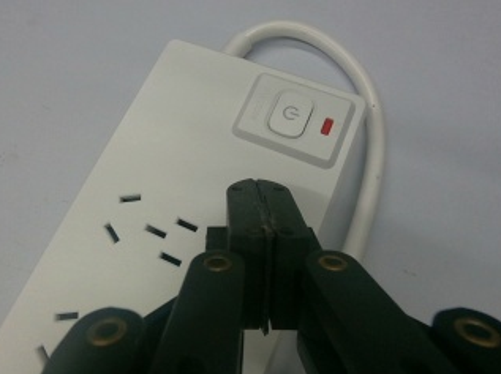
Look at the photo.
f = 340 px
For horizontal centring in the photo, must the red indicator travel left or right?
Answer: left
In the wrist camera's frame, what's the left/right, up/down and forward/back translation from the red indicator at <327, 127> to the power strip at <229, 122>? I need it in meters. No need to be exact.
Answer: left by 0.03, then up by 0.00, then forward by 0.01
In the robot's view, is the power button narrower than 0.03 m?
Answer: Yes
